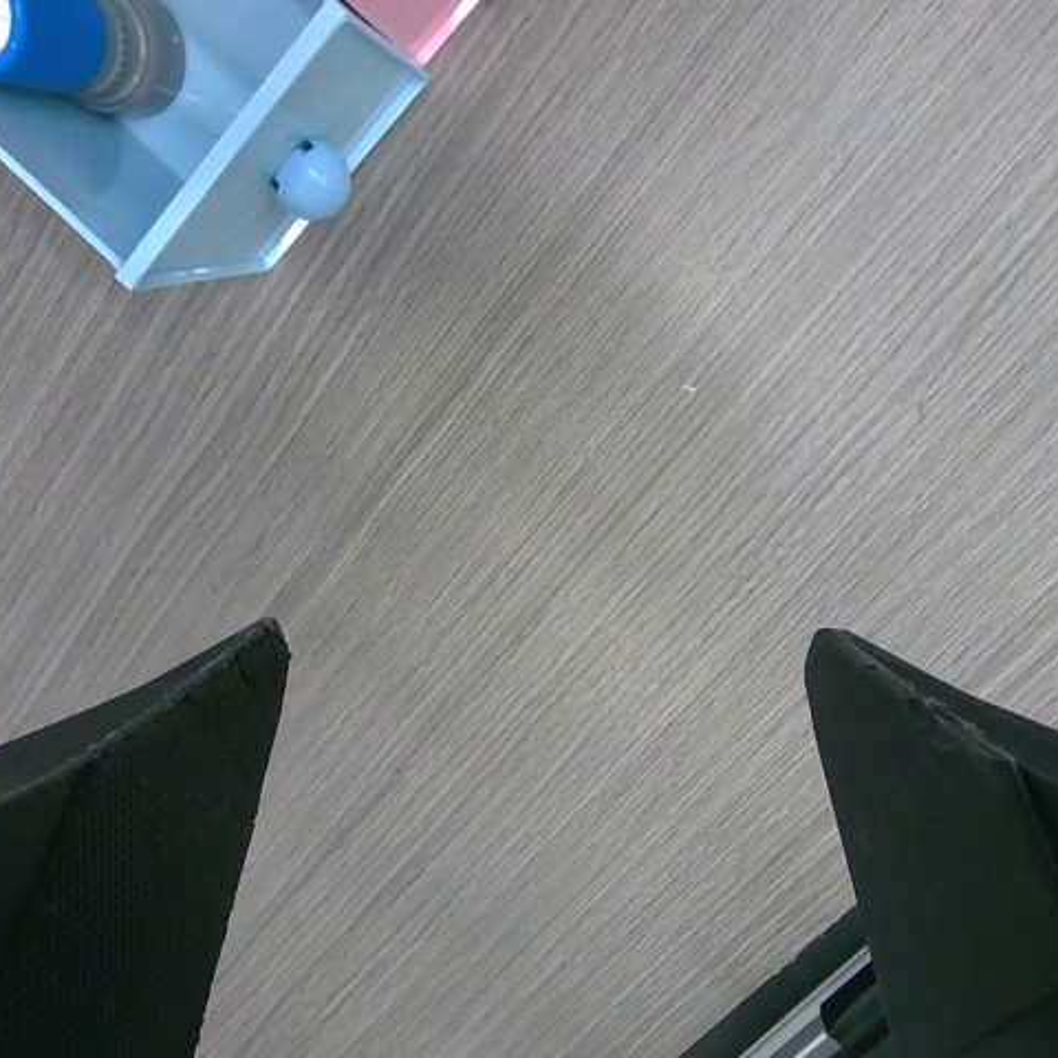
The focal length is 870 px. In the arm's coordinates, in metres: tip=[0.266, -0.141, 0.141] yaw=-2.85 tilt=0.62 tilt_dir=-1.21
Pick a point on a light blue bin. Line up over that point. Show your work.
Light blue bin: pixel (208, 188)
Where the gripper would land: (579, 486)
Error right in the image ≈ -0.075 m
Error up in the image ≈ 0.079 m
Image right, in the arm's axes = (cos(yaw), sin(yaw)) = (cos(-2.85), sin(-2.85)) = (-0.958, -0.287)
Image up, in the arm's axes = (-sin(yaw), cos(yaw)) = (0.287, -0.958)
Move = error right × image right + error up × image up = -0.075 × (-0.958, -0.287) + 0.079 × (0.287, -0.958) = (0.095, -0.054) m
New position = tip + move = (0.266, -0.141) + (0.095, -0.054) = (0.361, -0.195) m
Distance to move = √(0.095² + (-0.054)²) = 0.109 m
Lined up to begin with (within 0.02 m)? 0.109 ≥ 0.02, so no
